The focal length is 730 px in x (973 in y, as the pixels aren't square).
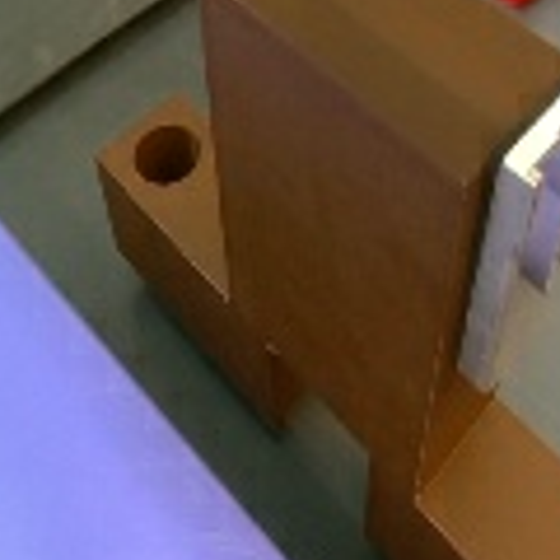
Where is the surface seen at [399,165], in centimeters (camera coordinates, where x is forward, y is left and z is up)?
(12.1, -2.0, 1.4)

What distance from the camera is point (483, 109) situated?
121 millimetres

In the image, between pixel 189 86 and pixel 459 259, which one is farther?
pixel 189 86

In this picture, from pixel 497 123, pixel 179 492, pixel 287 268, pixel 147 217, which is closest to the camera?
pixel 497 123

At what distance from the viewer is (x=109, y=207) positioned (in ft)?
0.778

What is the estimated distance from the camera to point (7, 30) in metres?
0.279

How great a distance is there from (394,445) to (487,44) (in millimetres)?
69

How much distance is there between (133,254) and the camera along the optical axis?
0.781 feet

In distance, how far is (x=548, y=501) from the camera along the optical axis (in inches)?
6.59

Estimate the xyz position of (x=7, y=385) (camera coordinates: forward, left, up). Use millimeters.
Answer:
(155, 57, -17)

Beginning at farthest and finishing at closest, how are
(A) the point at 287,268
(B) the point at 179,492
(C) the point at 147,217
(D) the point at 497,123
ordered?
(C) the point at 147,217, (A) the point at 287,268, (B) the point at 179,492, (D) the point at 497,123

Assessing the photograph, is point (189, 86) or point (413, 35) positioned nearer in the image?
point (413, 35)

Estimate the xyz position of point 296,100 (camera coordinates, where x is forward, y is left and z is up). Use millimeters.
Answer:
(136, -3, 24)

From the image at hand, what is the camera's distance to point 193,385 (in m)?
0.219

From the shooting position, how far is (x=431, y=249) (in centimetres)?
12.4

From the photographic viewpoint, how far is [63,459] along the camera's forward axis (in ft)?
0.475

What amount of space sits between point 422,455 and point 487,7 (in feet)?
0.228

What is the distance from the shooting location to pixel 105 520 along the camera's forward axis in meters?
0.138

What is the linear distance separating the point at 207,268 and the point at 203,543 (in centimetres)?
8.3

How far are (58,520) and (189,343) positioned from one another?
9.2 cm

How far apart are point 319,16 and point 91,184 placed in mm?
151

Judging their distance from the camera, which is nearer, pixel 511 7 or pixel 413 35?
pixel 413 35
